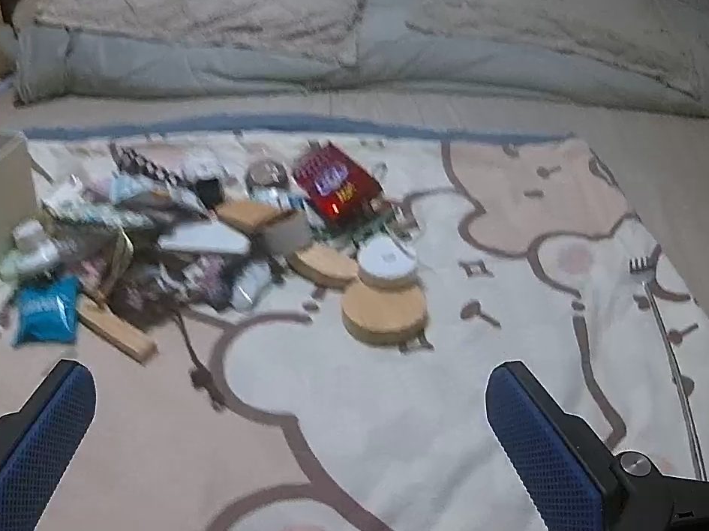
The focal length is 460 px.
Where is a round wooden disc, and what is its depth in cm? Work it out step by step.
Pixel: (374, 316)
Edges: (342, 311), (426, 318)
Span in pixels = √((426 - 342)² + (318 - 311)²) = 84 px
Actual span ≈ 6.4 cm
Distance from the camera = focal length × actual span / span in pixels = 460 × 6.4 / 84 = 35.0 cm
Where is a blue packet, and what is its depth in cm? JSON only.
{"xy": [45, 310], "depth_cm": 34.7}
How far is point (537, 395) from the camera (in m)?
0.09
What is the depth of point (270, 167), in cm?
51.0
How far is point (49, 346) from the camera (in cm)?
33.4
